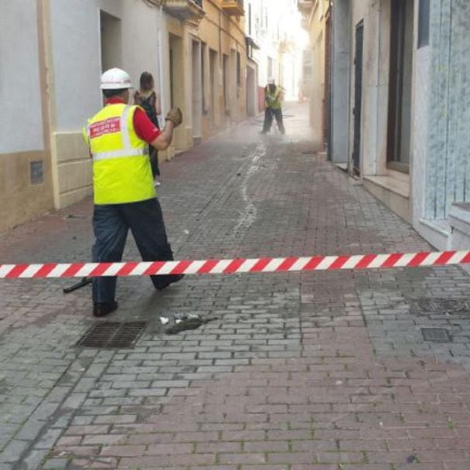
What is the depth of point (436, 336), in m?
5.234
